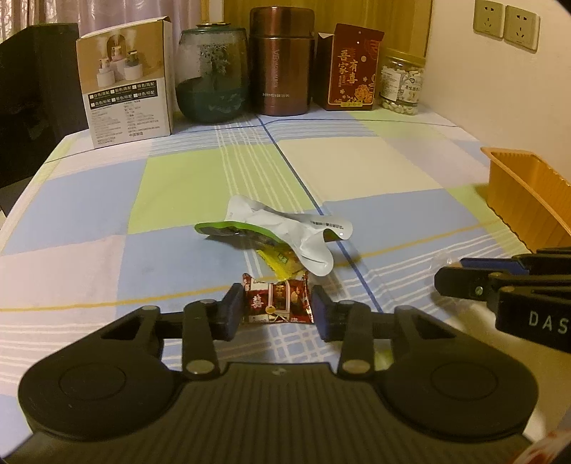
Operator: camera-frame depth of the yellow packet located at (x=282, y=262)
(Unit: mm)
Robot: 187
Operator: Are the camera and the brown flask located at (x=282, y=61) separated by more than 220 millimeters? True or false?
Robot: True
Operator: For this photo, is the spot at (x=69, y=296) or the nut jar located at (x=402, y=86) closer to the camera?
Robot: spot at (x=69, y=296)
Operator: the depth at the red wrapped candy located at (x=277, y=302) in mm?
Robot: 160
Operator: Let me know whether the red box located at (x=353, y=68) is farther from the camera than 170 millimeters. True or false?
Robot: True
